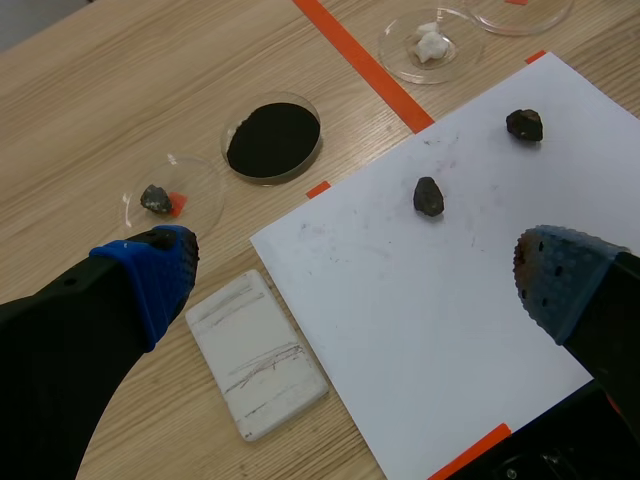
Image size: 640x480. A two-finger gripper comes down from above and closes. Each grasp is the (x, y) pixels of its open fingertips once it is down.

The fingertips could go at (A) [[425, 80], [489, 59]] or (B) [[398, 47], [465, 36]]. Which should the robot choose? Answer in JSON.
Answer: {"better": "B", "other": "misses"}

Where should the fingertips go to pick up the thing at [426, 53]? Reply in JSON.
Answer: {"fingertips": [[388, 59], [473, 35]]}

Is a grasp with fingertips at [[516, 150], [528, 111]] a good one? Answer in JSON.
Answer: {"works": true}

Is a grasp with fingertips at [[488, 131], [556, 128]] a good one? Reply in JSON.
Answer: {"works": true}

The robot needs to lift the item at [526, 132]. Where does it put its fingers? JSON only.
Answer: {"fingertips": [[514, 158], [529, 104]]}

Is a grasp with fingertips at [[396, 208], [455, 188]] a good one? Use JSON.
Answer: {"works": true}

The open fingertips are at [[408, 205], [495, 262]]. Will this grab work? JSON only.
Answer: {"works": false, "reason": "slips"}

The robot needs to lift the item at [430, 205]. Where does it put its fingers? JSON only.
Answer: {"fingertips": [[400, 204], [456, 197]]}

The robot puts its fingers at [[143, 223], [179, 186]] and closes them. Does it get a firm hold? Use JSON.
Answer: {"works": true}

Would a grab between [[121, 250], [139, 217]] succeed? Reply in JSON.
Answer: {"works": false, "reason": "misses"}

